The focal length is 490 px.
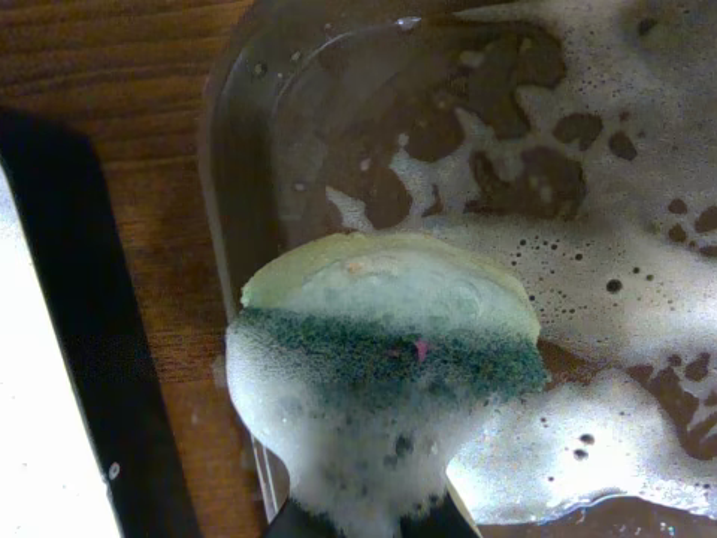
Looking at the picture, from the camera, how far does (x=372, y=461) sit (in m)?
0.074

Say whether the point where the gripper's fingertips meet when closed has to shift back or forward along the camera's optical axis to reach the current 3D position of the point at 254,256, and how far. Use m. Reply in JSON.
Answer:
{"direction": "forward", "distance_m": 0.047}

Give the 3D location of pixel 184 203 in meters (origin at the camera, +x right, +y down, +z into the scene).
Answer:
(-0.051, -0.019, 0.144)

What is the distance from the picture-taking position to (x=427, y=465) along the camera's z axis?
0.235 ft

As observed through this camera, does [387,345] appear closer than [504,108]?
Yes

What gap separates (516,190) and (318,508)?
9.9cm

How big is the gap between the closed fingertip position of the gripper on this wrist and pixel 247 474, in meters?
0.092

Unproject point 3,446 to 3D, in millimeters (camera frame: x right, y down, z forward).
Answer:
(-123, 62, 171)

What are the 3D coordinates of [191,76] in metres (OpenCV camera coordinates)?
(-0.046, -0.053, 0.134)

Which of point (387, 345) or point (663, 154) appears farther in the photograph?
point (663, 154)

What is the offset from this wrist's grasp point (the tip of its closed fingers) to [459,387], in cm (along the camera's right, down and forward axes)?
(1.3, -1.5, -2.0)

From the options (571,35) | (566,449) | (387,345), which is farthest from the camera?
(566,449)

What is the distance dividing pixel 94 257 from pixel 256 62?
6.8 cm

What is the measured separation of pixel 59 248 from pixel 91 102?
0.048m

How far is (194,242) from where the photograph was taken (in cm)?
14.7

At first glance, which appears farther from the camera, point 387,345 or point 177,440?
point 177,440

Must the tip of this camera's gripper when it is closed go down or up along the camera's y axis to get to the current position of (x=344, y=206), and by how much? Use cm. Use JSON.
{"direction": "up", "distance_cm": 5.1}

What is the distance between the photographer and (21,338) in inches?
6.27

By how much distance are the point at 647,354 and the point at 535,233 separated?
5.0 centimetres

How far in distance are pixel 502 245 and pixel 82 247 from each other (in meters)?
0.112

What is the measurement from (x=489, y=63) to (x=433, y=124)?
0.020 meters

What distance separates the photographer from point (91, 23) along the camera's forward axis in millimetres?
134

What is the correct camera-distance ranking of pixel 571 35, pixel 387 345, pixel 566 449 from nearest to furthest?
pixel 387 345, pixel 571 35, pixel 566 449

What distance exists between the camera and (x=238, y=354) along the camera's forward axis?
8.0 centimetres

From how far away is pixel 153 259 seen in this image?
5.91 inches

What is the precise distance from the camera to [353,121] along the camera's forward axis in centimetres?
13.1

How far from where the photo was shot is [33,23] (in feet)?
0.444
